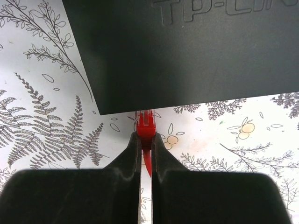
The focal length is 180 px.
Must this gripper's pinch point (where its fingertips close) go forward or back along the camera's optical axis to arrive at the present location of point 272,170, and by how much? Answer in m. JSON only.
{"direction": "forward", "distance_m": 0.020}

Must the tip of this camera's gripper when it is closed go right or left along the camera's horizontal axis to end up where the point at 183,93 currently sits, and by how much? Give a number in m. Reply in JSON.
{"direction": "right", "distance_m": 0.021}

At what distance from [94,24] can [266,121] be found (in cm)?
13.8

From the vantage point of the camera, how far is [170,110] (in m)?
0.14

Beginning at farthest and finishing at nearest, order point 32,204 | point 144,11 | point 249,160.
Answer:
1. point 249,160
2. point 144,11
3. point 32,204

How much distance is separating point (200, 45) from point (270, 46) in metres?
0.03

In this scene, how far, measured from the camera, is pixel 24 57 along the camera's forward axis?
0.394ft

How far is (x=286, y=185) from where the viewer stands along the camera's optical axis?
180mm

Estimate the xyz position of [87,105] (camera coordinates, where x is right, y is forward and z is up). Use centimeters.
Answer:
(-4.7, 13.8, 0.7)

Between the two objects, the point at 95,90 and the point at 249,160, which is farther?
the point at 249,160

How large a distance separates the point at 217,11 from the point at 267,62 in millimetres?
37

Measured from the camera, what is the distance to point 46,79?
5.03 inches

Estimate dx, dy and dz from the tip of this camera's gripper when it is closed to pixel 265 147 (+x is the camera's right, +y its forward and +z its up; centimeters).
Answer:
(10.0, 0.6, -1.0)

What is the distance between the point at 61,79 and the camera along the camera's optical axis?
12.7 cm

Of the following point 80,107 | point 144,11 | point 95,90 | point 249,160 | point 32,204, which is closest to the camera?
point 32,204

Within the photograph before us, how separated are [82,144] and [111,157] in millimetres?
27

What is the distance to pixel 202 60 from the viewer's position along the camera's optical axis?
3.71 inches

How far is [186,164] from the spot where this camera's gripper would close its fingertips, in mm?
48

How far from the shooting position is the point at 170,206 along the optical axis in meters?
0.03

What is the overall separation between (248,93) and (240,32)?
0.04 metres

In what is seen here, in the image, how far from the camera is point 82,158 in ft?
0.55

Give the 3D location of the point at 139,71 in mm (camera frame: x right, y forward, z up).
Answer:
(-5, 99, 23)

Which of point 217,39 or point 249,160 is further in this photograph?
point 249,160

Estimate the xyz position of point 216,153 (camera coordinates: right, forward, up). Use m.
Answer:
(0.058, 0.160, -0.035)

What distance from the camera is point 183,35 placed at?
8.8cm

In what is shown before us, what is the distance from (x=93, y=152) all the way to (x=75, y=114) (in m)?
0.04

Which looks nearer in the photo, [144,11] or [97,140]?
[144,11]
